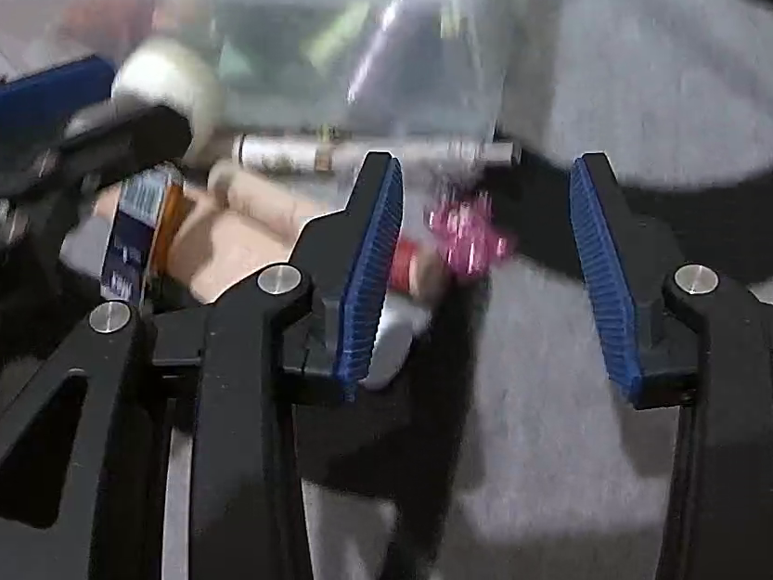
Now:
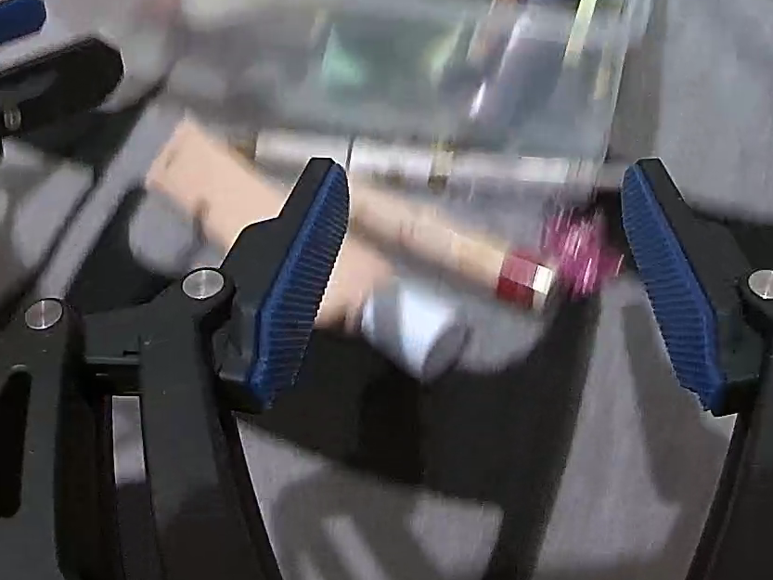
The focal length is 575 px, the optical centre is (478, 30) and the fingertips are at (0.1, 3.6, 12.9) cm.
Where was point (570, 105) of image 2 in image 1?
[454, 83]
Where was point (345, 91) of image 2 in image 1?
[243, 88]
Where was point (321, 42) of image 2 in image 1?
[219, 41]
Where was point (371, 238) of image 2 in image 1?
[264, 228]
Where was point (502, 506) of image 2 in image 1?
[395, 500]
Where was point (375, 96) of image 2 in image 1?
[269, 90]
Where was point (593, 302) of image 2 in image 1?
[482, 286]
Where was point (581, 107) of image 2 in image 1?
[466, 84]
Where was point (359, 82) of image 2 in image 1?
[252, 77]
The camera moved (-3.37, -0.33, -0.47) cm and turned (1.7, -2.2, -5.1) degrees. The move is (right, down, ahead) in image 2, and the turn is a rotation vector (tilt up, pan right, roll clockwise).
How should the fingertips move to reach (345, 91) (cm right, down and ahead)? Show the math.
Same point in image 1: (243, 88)
Lens distortion: too large to triangulate
Depth by eye ≈ 19.5 cm
Right of the camera = (x - centre x) · depth / focal length = (345 - 478) · 19.5 / 575 = -4.5 cm
Down from the camera = (y - centre y) · depth / focal length = (91 - 30) · 19.5 / 575 = 2.1 cm
Offset = (right, down, depth) - fingertips = (-4.5, 2.1, 19.5) - (0.1, 3.6, 12.9) = (-4.6, -1.5, 6.6) cm
Between the fingers? no
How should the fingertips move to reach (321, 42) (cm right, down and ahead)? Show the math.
Same point in image 1: (219, 41)
Lens distortion: too large to triangulate
Depth by eye ≈ 17.5 cm
Right of the camera = (x - centre x) · depth / focal length = (321 - 478) · 17.5 / 575 = -4.8 cm
Down from the camera = (y - centre y) · depth / focal length = (42 - 30) · 17.5 / 575 = 0.4 cm
Offset = (right, down, depth) - fingertips = (-4.8, 0.4, 17.5) - (0.1, 3.6, 12.9) = (-4.9, -3.2, 4.6) cm
Between the fingers? no
